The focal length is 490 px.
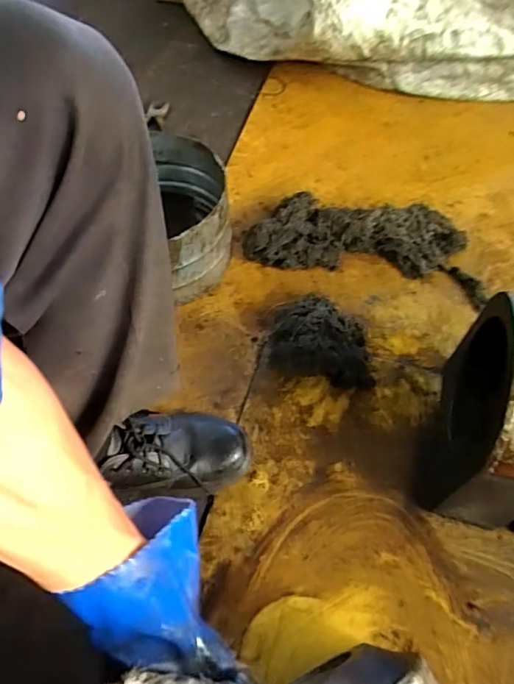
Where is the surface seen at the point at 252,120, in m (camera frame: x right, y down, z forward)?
(-0.010, -0.480, 1.062)

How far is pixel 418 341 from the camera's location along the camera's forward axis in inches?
30.51

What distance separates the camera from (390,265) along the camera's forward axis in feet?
2.80

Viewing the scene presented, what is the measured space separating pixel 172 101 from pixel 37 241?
970 mm

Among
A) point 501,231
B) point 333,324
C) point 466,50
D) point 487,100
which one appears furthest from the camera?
point 487,100

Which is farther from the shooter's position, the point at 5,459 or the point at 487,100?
the point at 487,100

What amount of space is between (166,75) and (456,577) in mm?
1218

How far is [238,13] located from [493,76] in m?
0.62

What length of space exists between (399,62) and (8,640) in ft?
4.07

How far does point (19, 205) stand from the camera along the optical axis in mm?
305

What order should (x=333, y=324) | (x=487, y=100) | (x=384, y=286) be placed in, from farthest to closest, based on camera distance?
(x=487, y=100) → (x=384, y=286) → (x=333, y=324)

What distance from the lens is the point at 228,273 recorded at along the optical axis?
0.85 metres

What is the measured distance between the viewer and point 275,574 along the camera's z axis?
587 millimetres

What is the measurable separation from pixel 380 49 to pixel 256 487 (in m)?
0.90

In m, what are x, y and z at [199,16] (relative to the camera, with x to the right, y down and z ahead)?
(-0.148, -0.834, 1.253)

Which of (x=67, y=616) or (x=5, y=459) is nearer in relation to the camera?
(x=5, y=459)

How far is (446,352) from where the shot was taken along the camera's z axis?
76.7 centimetres

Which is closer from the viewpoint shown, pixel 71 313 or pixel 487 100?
pixel 71 313

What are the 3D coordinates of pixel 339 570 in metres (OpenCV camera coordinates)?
(0.100, 0.276, 0.592)

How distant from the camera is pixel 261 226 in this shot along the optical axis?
82.1 cm

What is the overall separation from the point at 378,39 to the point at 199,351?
0.74 metres

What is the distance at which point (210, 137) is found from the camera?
1.05 meters

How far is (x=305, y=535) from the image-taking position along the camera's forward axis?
2.012 ft
